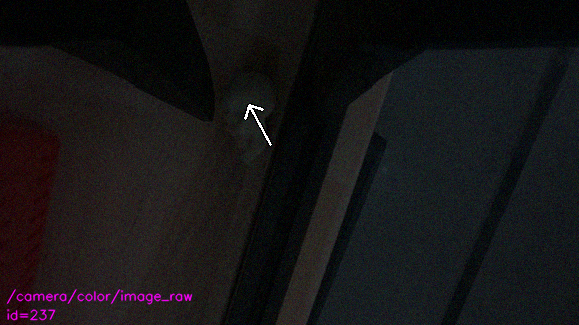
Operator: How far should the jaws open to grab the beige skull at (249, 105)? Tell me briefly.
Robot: 0.016 meters
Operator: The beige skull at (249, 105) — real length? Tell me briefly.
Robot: Maybe 0.029 meters.
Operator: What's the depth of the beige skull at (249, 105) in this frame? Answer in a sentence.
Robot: Its depth is about 0.104 meters.
